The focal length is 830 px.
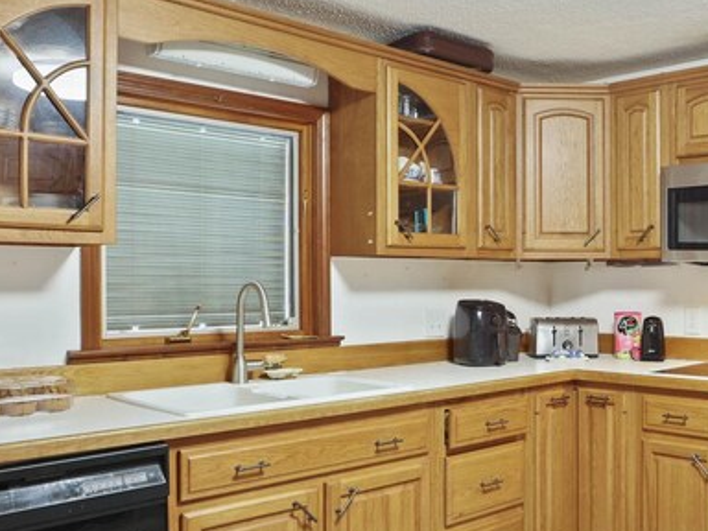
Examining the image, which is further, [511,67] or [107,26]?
[511,67]

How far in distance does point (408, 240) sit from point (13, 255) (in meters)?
1.36

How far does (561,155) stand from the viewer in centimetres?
363

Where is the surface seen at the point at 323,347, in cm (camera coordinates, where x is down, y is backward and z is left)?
(32, -329, 12)

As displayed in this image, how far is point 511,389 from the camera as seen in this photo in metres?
3.12

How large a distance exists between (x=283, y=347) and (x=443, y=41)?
136 cm

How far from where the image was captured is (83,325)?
2730 millimetres

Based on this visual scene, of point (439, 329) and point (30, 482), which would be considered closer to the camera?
point (30, 482)

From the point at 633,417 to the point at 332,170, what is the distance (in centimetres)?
153

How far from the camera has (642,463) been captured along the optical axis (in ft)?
10.3

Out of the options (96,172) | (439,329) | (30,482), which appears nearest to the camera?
(30,482)

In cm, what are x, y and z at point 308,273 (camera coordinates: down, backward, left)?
(3, -334, 18)

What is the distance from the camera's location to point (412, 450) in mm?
2782

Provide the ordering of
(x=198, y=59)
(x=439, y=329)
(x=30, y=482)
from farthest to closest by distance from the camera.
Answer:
(x=439, y=329)
(x=198, y=59)
(x=30, y=482)

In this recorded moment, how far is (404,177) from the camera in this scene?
3216 mm

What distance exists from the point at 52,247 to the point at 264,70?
935 mm

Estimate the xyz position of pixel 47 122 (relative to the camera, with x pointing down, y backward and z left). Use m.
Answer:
(-0.39, -2.35, 0.83)

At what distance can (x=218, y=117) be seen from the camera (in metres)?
3.11

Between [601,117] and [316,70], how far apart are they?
52.2 inches

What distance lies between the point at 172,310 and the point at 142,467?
3.06 ft

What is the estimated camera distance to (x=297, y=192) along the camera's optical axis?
3.33 m

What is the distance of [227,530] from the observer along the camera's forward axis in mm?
2338
